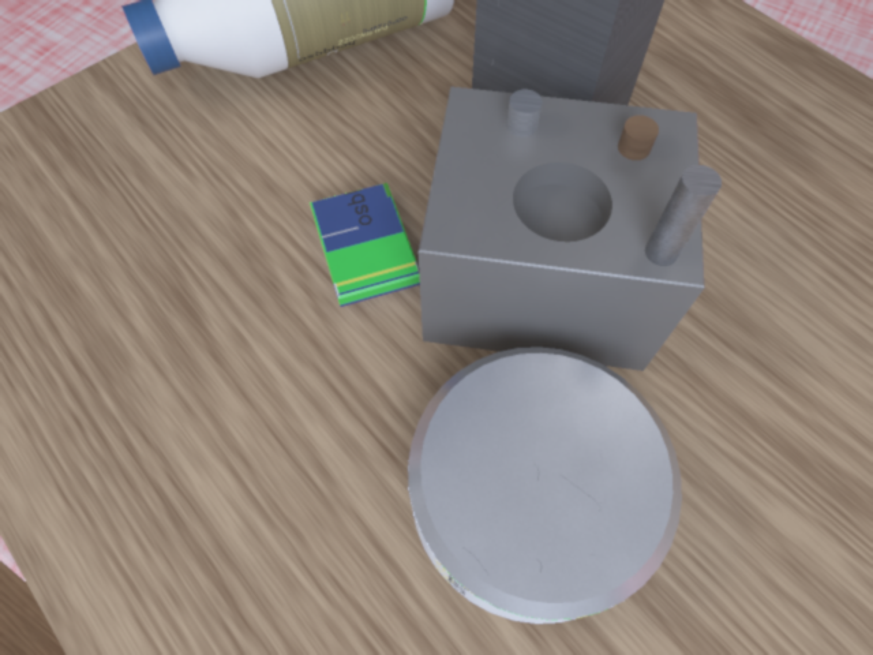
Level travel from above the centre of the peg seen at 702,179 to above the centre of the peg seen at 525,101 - 6.5 cm
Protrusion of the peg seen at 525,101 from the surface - 1.1 cm
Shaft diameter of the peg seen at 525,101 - 1.1 cm
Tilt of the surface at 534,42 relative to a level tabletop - 90 degrees
